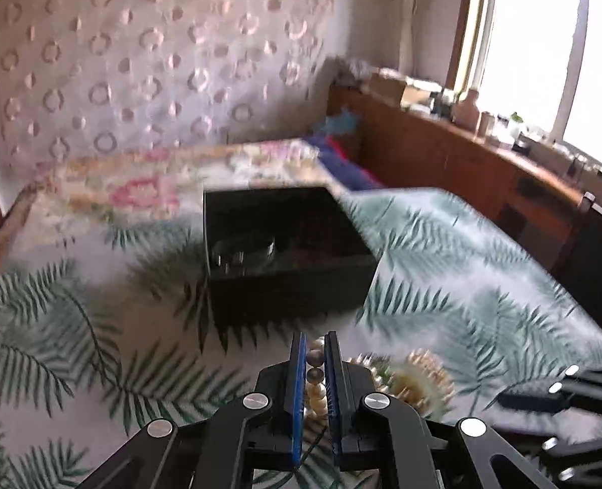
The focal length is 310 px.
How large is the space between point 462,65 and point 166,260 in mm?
2087

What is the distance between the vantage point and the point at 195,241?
313 mm

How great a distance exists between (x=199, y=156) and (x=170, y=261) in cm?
109.5

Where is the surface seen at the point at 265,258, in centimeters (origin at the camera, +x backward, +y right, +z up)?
(-26.3, -3.0, -1.2)

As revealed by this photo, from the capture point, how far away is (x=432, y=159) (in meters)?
1.465

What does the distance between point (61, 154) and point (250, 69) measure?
1350mm

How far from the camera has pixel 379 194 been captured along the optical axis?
445 mm

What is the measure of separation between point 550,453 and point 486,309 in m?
0.183

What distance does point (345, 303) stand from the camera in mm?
249

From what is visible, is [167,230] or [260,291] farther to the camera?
[167,230]

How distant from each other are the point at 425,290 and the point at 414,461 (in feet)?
0.856

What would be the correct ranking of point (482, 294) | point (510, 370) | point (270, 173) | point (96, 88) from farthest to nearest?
point (96, 88) → point (270, 173) → point (482, 294) → point (510, 370)

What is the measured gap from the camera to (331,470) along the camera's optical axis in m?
0.148

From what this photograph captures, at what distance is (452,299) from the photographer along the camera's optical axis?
11.01 inches

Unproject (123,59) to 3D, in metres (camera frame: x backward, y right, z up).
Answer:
(-1.377, -1.061, 1.114)

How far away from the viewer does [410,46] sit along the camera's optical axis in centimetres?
174.4

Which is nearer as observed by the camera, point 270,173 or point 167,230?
point 167,230

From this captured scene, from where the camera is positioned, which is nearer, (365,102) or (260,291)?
(260,291)

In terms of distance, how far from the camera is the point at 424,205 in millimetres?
438

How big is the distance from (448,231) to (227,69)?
186.7 cm

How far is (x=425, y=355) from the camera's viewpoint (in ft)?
0.728

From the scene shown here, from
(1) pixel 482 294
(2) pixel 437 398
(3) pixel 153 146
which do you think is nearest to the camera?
(2) pixel 437 398

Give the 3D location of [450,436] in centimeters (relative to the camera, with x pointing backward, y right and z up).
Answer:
(-5.8, 3.6, -4.6)
